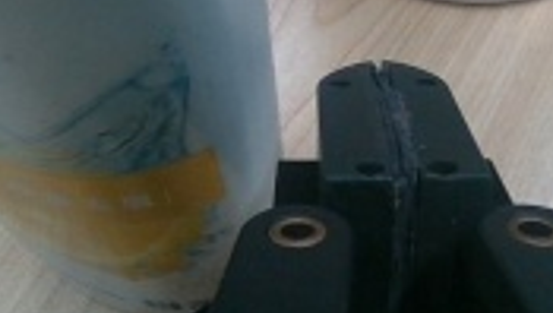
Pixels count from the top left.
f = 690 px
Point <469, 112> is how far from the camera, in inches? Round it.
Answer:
6
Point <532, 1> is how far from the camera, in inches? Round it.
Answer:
7
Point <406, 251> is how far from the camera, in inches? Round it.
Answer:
3
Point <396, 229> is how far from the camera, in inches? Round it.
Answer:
3
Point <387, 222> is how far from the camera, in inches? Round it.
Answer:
3
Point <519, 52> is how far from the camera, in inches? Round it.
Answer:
6
